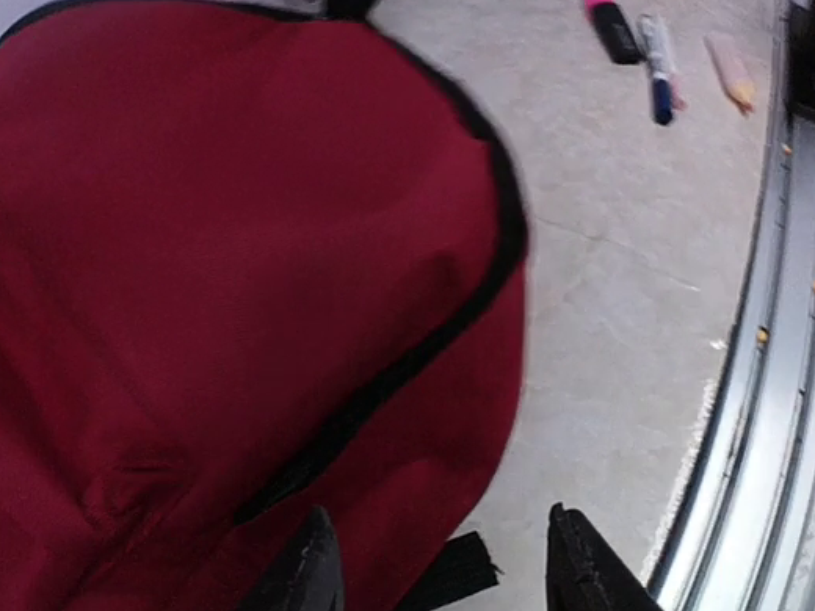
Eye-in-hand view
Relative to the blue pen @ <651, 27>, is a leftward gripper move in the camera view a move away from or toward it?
Away from.
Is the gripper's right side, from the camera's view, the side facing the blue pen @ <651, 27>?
Yes.
